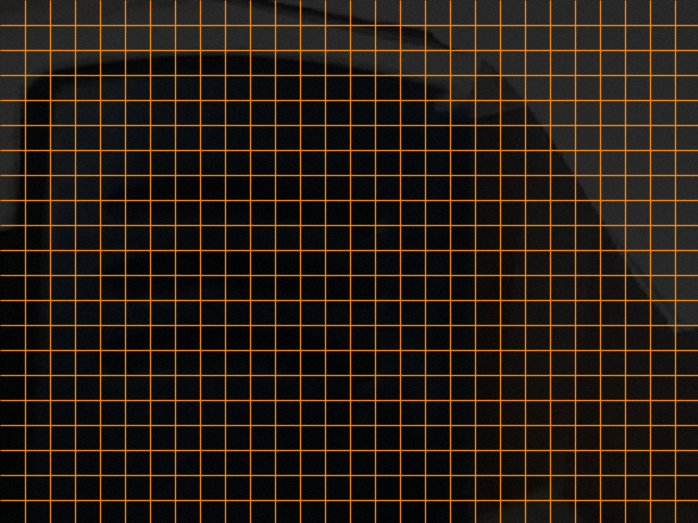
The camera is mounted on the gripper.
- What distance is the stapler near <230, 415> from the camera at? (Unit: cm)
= 8
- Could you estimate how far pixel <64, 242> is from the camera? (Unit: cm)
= 8
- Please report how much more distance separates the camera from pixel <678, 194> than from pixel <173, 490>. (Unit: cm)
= 28
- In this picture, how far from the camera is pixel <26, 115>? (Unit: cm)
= 9
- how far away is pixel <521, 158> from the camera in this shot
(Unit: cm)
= 74
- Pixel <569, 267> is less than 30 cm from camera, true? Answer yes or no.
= no
